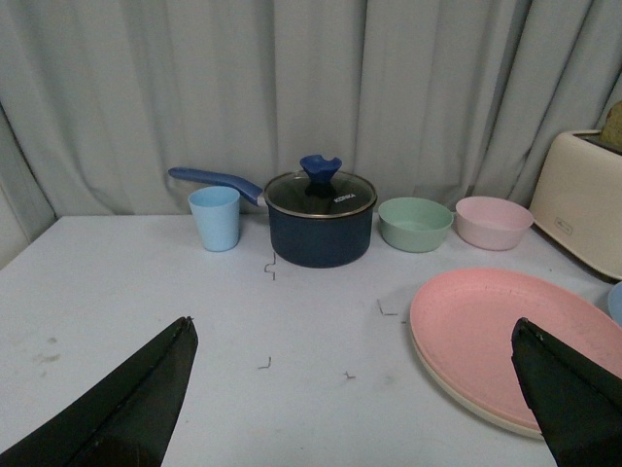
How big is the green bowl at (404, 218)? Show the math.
Real span ≈ 11.3 cm
Opposite edges: (380, 225), (450, 225)
Span in the image = 450 − 380 = 70 px
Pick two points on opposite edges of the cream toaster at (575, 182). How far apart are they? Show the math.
Real span ≈ 19.7 cm
Opposite edges: (575, 132), (575, 256)
Span in the image = 256 − 132 = 124 px
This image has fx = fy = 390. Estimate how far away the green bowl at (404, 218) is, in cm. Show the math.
Distance = focal length × real span / span in the image = 390 × 11.3 / 70 = 63.0 cm
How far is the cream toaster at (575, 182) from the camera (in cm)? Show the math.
Distance = focal length × real span / span in the image = 390 × 19.7 / 124 = 62.0 cm
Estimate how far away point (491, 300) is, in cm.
48.7
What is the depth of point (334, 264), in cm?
56.7
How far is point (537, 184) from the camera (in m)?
0.658
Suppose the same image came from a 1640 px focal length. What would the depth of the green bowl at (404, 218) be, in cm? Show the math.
Distance = focal length × real span / span in the image = 1640 × 11.3 / 70 = 264.7 cm
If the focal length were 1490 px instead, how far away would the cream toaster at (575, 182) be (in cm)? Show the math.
Distance = focal length × real span / span in the image = 1490 × 19.7 / 124 = 236.7 cm
